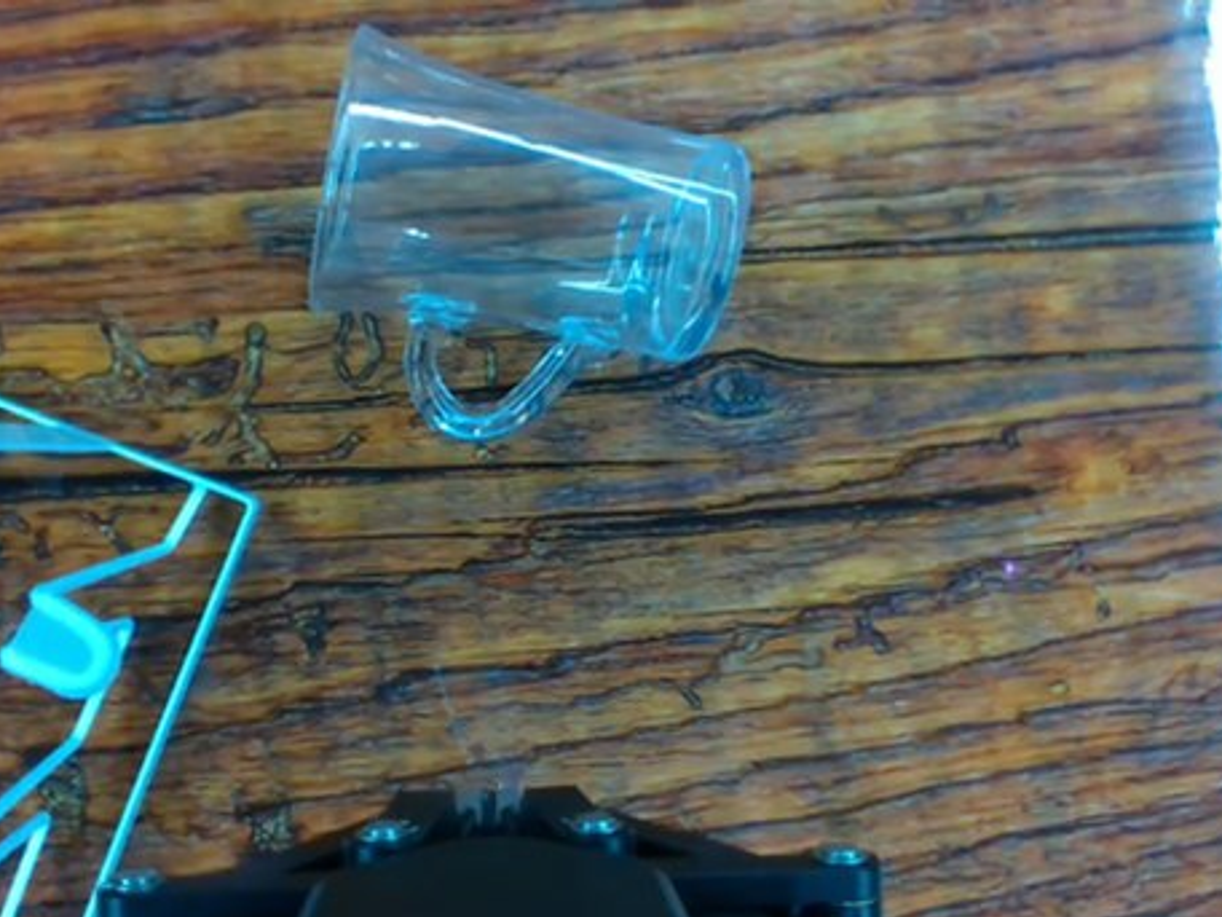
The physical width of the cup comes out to 13 cm.
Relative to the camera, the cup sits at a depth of 40 cm.
